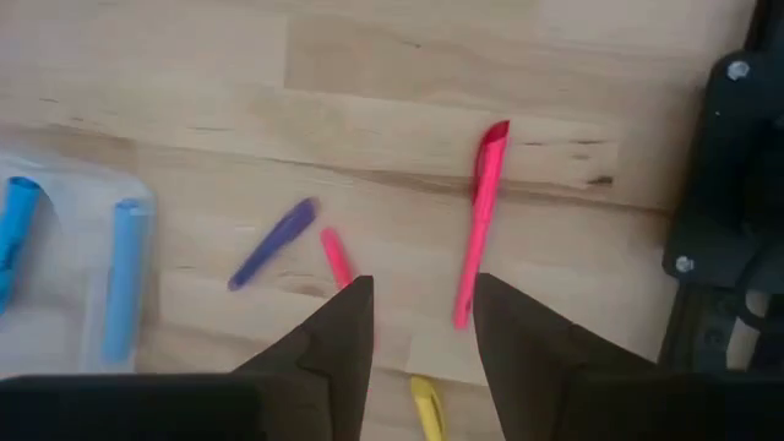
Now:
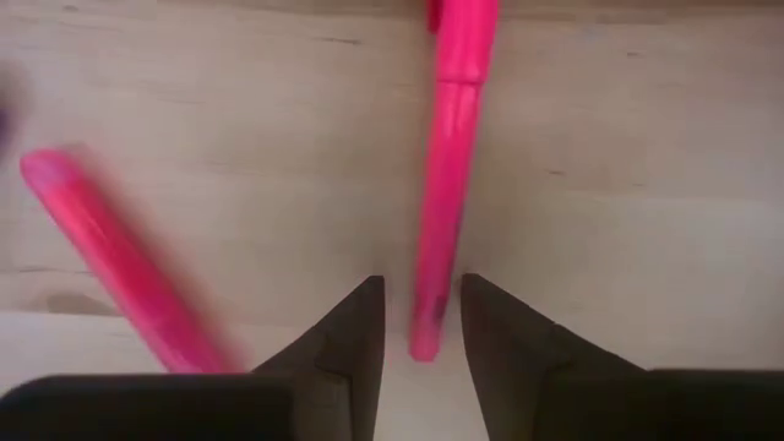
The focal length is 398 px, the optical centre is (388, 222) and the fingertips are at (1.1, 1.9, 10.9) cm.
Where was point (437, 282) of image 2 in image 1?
[468, 294]
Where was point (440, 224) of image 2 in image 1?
[471, 268]
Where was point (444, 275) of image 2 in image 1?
[470, 292]
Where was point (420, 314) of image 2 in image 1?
[458, 307]
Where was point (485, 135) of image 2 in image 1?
[490, 239]
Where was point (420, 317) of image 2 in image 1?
[459, 308]
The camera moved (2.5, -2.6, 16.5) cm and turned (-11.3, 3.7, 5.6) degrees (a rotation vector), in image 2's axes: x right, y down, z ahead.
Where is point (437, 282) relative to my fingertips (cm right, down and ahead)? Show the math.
Same point in image 1: (468, 294)
Lens distortion: small
With the camera's turn undone = (468, 294) rotated by (11.3, -3.7, -5.6) degrees = (443, 208)
Shift in y = 208 - 282 = -74 px
Pixels from centre = 208 - 222 = -14 px
Depth = (focal length × move down - pixels from centre × move ahead) / shift = (398 × (-2.6) - (-14) × 16.5) / (-74) = (-1034.8 - (-231)) / (-74) = -803.8 / (-74) = 10.9 cm
Right of the camera = (x - centre x) × depth / focal length = (437 - 388) × 10.9 / 398 = 1.3 cm
Down from the camera = (y - centre y) × depth / focal length = (282 - 222) × 10.9 / 398 = 1.6 cm
Offset = (right, down, depth) - fingertips = (1.3, 1.6, 10.9) - (1.1, 1.9, 10.9) = (0.2, -0.3, 0.0) cm
Between the fingers? yes
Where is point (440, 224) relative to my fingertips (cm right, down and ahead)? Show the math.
Same point in image 1: (471, 268)
Lens distortion: small
With the camera's turn undone = (471, 268) rotated by (11.3, -3.7, -5.6) degrees = (445, 182)
Shift in y = 182 - 224 = -42 px
Pixels from centre = 182 - 222 = -40 px
Depth = (focal length × move down - pixels from centre × move ahead) / shift = (398 × (-2.6) - (-40) × 16.5) / (-42) = (-1034.8 - (-660)) / (-42) = -374.8 / (-42) = 8.9 cm
Right of the camera = (x - centre x) × depth / focal length = (440 - 388) × 8.9 / 398 = 1.2 cm
Down from the camera = (y - centre y) × depth / focal length = (224 - 222) × 8.9 / 398 = 0.0 cm
Offset = (right, down, depth) - fingertips = (1.2, 0.0, 8.9) - (1.1, 1.9, 10.9) = (0.1, -1.9, -2.0) cm
Between the fingers? no
